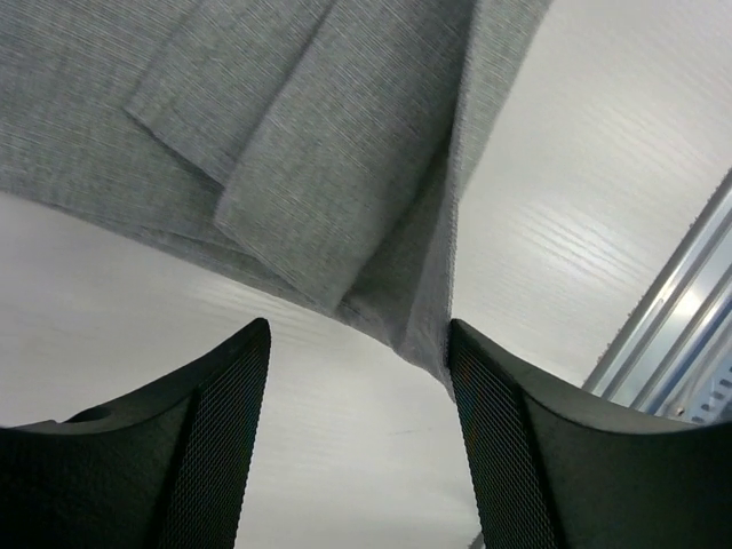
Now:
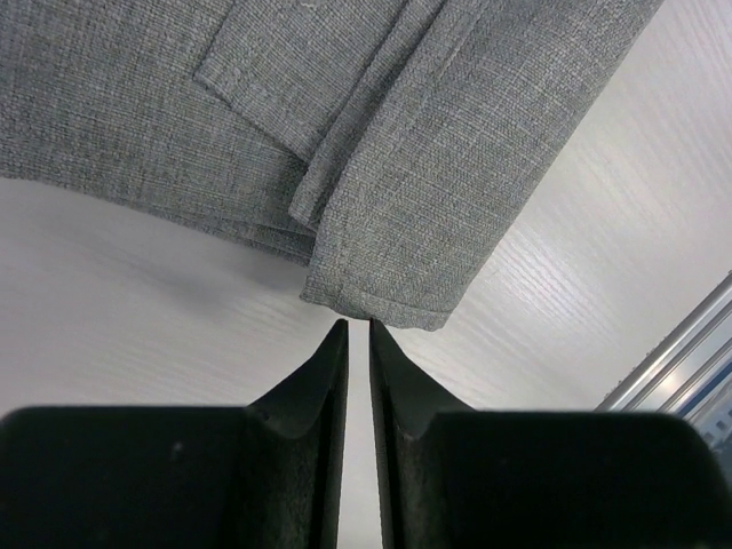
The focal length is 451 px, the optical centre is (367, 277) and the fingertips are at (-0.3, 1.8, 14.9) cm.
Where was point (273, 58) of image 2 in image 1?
[189, 98]
